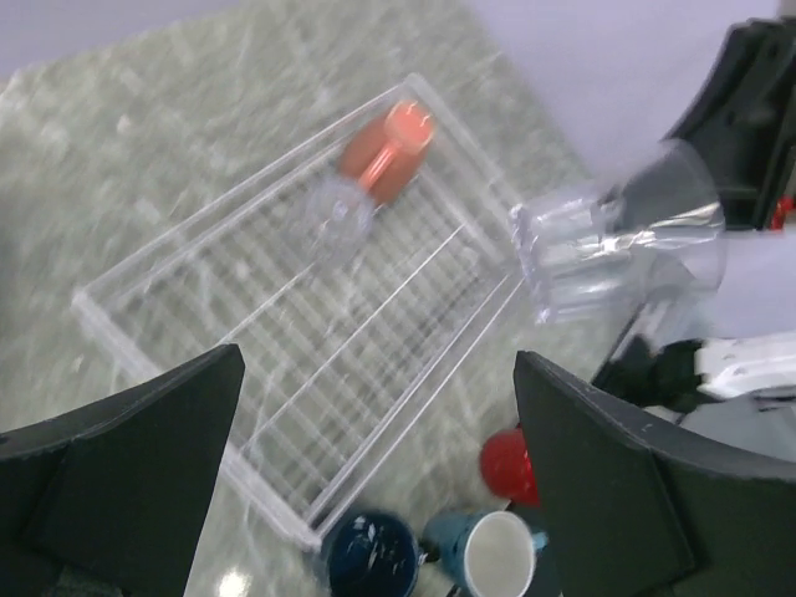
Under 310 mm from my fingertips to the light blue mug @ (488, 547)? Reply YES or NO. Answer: NO
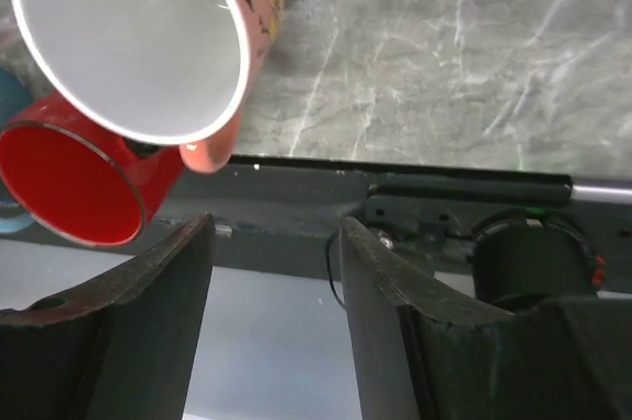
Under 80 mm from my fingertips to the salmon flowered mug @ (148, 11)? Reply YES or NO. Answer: NO
